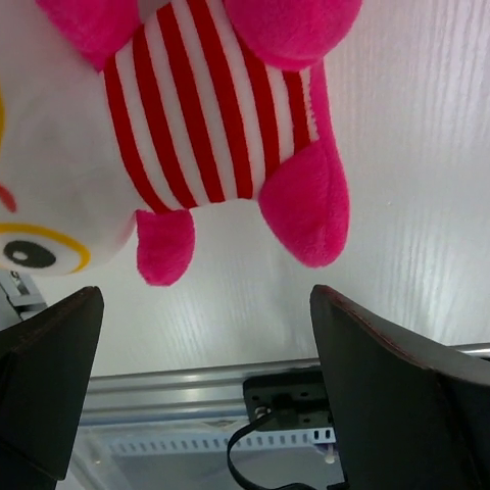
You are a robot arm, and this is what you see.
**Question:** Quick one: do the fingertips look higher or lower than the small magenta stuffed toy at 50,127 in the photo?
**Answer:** Lower.

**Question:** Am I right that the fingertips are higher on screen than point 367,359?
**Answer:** Yes.

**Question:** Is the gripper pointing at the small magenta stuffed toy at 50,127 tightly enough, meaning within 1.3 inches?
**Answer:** No.

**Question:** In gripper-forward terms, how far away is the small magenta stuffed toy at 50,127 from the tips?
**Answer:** Approx. 35 millimeters.

